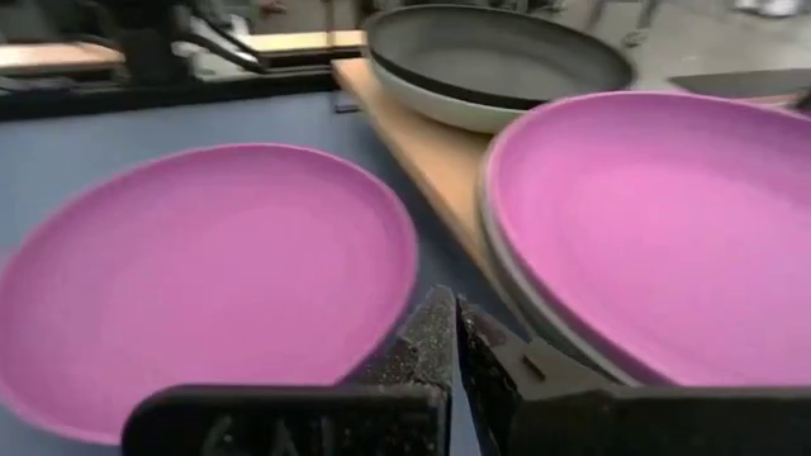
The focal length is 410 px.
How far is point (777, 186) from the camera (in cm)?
19.6
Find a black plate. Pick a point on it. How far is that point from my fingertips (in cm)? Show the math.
Where the fingertips would meet: at (447, 301), depth ~ 10.9 cm
Black plate: at (494, 57), depth ~ 33.5 cm
Ahead = object depth - fingertip depth = 33.5 - 10.9 = 22.6 cm
Right of the fingertips ~ 6.1 cm
Down from the fingertips ~ -16.1 cm
Straight-line distance = sqrt(ahead**2 + right**2 + down**2) = sqrt(22.6**2 + 6.1**2 + (-16.1)**2) = 28.4 cm
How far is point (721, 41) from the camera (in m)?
3.544
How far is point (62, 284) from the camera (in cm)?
19.7
